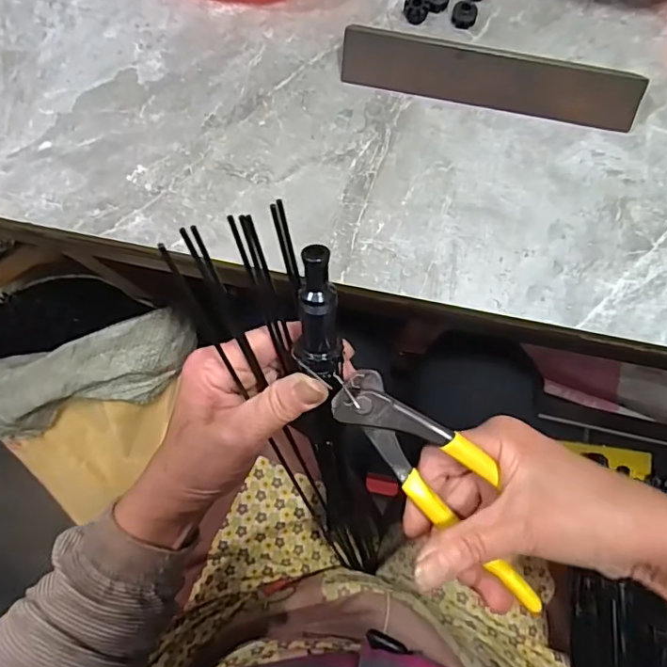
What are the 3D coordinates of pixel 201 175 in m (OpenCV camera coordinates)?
(-0.098, -0.119, 0.400)

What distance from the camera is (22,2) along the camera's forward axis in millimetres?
443

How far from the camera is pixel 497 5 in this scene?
419mm

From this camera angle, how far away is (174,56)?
0.423 metres

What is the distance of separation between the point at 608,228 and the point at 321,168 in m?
0.212

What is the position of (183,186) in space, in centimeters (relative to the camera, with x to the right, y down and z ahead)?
(-11.1, -11.0, 39.8)

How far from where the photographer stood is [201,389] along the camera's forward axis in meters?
0.292

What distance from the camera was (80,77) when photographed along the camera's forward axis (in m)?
0.422

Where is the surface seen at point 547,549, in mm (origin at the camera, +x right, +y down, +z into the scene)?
(104, 105, 258)

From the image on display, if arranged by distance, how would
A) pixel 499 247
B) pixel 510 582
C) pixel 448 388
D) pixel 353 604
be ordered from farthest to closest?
pixel 448 388 → pixel 353 604 → pixel 499 247 → pixel 510 582

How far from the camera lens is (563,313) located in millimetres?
365

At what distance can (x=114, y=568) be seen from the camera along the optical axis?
0.312 m

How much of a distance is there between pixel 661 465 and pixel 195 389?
43.44 inches

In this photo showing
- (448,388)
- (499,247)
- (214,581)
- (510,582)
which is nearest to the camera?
(510,582)

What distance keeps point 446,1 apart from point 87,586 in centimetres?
47.9

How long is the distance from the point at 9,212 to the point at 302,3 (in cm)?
27.9

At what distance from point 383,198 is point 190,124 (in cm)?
15.9

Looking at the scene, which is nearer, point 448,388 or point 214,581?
point 214,581

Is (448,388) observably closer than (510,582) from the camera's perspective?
No

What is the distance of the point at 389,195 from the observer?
0.388 m

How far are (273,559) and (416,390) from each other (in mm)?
221

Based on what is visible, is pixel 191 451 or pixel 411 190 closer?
pixel 191 451

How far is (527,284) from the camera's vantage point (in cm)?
36.9
